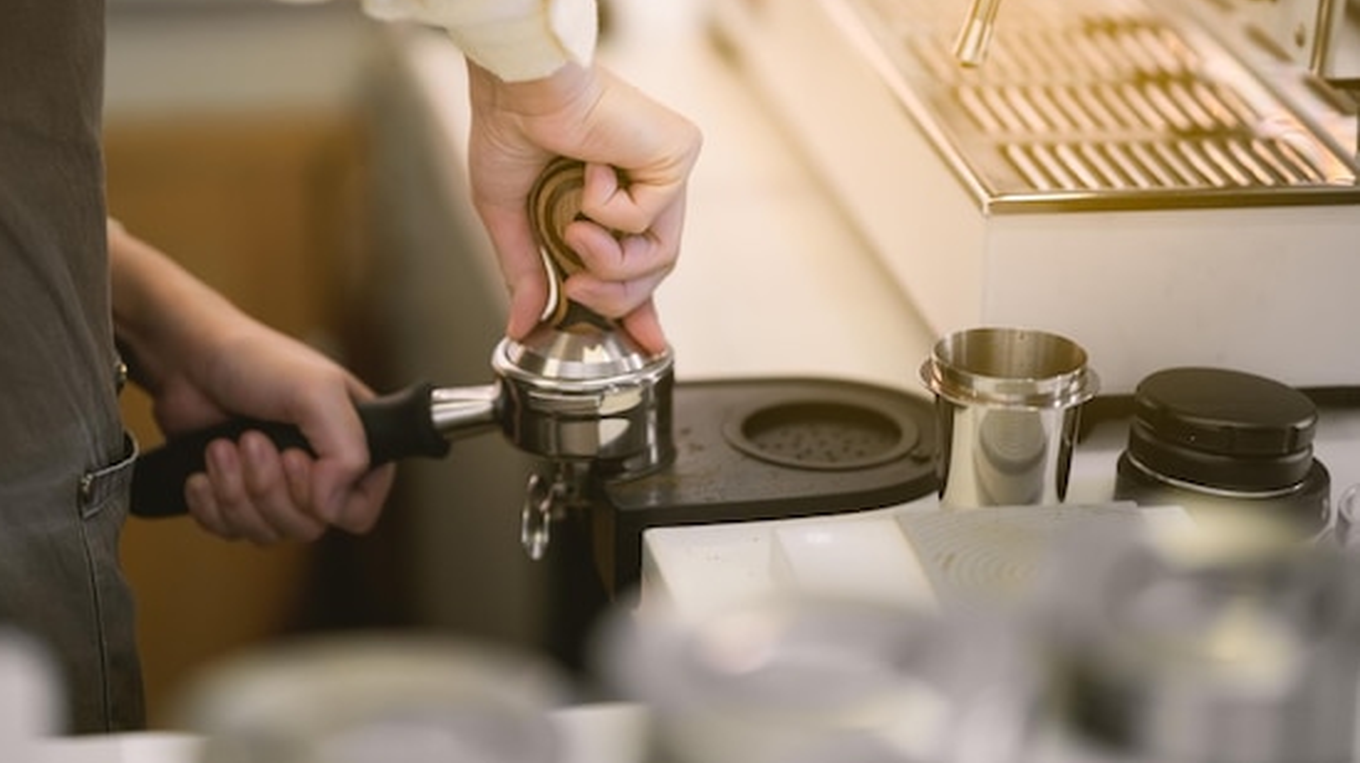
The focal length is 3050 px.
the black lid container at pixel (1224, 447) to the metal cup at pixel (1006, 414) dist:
7.2 cm
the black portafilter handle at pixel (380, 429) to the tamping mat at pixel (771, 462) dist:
14.7 cm
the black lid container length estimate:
6.6 cm
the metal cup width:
5.9 cm
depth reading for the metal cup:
101.1 cm
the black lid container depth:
100.2 cm
